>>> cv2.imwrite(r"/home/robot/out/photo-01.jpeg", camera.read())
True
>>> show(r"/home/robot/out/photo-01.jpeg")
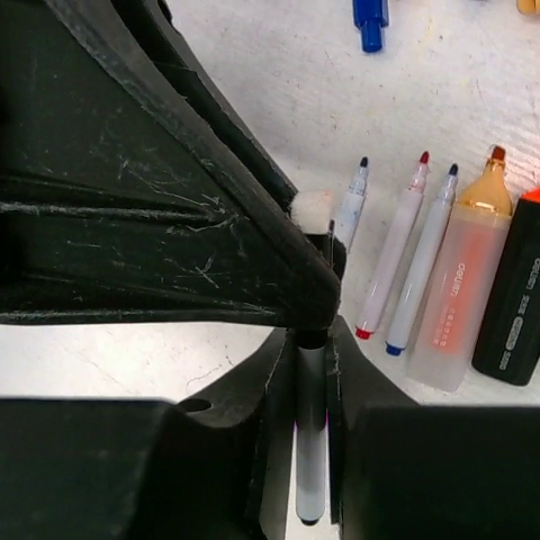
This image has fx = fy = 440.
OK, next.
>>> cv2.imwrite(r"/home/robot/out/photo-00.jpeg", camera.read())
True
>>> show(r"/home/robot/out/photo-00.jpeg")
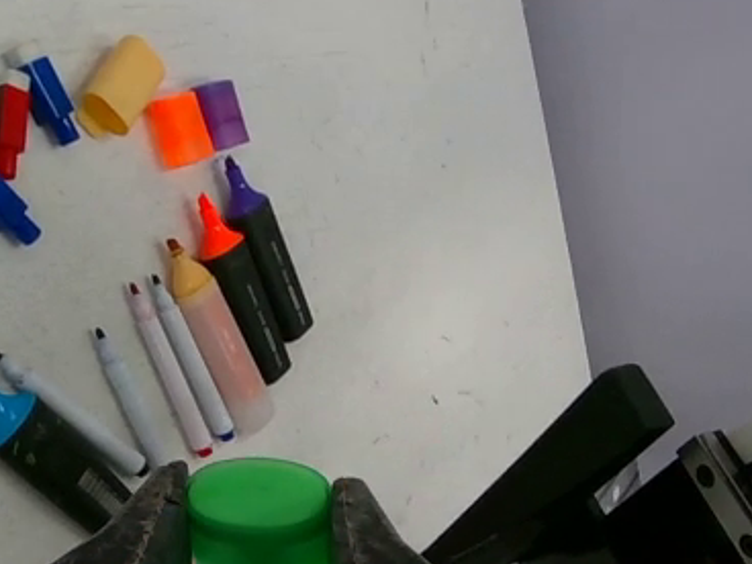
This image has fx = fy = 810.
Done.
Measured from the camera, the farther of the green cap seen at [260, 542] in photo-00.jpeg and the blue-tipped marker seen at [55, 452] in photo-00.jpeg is the blue-tipped marker.
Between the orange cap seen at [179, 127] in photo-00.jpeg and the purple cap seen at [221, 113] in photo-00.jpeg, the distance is 2.9cm.
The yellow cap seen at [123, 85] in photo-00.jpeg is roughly 2.6cm across.
